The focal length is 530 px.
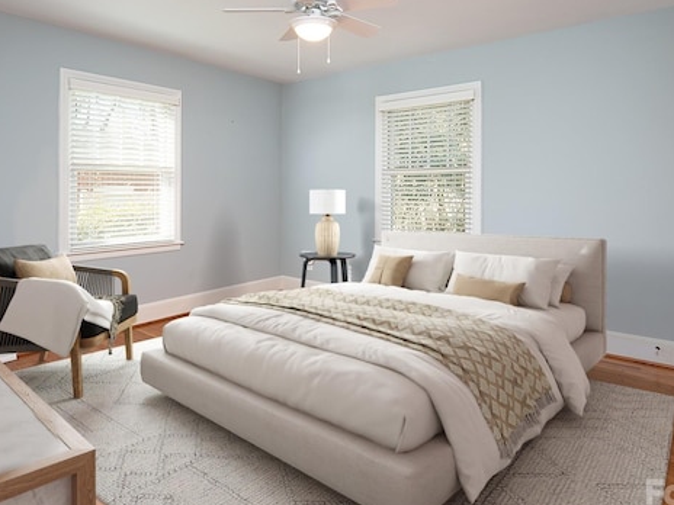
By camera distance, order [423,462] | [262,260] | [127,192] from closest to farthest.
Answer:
[423,462] < [127,192] < [262,260]

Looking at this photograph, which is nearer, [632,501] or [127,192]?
[632,501]

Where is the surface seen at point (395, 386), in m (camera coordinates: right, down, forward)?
(0.21, 0.49, 1.92)

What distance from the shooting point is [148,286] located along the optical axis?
4947mm

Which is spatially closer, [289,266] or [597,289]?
[597,289]

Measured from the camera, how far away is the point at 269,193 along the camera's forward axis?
20.2 feet

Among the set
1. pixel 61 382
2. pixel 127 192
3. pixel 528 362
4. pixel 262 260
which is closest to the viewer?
pixel 528 362

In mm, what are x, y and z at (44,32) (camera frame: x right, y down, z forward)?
(-2276, -1709, 4072)

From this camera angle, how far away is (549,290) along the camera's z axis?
130 inches

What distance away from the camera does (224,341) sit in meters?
2.60

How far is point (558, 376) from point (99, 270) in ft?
10.2

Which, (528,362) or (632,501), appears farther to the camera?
(528,362)

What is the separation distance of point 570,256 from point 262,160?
363 centimetres

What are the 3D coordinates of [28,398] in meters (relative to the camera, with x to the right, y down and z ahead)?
(-0.96, 0.45, 1.62)

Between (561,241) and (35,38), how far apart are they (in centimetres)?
418

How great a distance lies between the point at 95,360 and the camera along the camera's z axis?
3729 mm

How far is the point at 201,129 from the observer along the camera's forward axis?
17.5ft

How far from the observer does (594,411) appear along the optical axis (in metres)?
2.92

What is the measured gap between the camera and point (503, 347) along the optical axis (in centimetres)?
240

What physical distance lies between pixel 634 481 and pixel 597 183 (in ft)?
8.16

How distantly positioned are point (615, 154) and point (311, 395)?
3150mm

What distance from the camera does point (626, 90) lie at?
12.8 feet

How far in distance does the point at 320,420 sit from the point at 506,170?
10.4 ft
